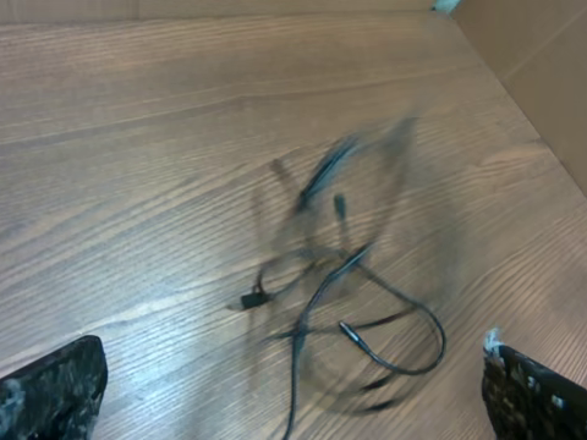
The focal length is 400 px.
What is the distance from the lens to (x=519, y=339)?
57.5cm

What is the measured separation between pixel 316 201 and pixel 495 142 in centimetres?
46.0

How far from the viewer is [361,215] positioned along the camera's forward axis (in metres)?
0.56

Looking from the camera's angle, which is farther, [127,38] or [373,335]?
[127,38]

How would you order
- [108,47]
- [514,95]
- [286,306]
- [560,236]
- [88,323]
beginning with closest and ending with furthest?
[88,323] → [286,306] → [108,47] → [560,236] → [514,95]

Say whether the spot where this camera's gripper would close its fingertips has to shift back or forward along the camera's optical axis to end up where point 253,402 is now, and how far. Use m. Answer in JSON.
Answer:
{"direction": "forward", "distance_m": 0.303}

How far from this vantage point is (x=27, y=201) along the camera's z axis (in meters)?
0.40

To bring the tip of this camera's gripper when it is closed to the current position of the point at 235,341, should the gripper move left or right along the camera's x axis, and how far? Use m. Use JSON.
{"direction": "left", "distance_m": 0.062}

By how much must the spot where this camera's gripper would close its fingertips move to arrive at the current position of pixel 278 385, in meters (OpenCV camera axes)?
(-0.017, 0.139, 0.319)

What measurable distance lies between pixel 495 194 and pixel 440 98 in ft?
0.71

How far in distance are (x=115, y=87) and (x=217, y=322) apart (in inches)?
12.37

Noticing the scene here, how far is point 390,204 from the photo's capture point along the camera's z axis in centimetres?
59.1

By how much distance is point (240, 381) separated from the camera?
40.2 centimetres

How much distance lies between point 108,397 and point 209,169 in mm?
270

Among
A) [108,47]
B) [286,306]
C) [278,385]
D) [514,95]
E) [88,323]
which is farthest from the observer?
[514,95]

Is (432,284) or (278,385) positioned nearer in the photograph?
(278,385)

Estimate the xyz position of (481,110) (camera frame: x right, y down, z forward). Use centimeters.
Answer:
(38.4, -22.4, 80.4)

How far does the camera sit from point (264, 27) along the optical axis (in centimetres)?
65.2

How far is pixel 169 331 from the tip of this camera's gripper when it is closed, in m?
0.34

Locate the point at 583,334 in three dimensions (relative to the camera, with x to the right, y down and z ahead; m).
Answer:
(0.475, 0.187, 0.635)

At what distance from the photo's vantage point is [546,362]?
0.58 meters

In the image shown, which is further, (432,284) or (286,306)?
(432,284)

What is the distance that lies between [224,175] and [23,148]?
213mm

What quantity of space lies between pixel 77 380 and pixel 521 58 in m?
1.01

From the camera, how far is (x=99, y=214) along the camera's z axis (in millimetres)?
419

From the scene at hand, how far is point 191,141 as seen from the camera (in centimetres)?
50.2

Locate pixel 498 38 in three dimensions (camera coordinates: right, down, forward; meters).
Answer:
(0.456, -0.405, 0.871)
